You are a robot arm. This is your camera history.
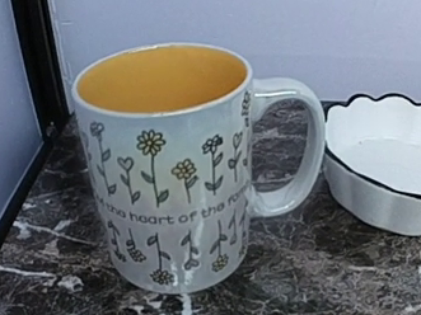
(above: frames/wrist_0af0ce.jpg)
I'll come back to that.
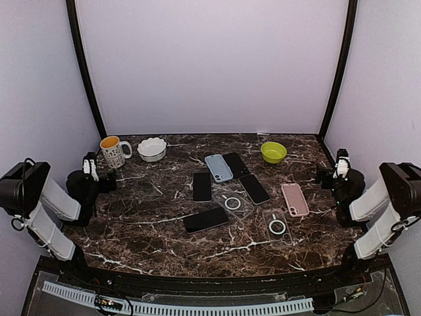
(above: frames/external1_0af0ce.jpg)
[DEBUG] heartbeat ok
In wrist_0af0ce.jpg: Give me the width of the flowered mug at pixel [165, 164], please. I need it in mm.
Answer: 127
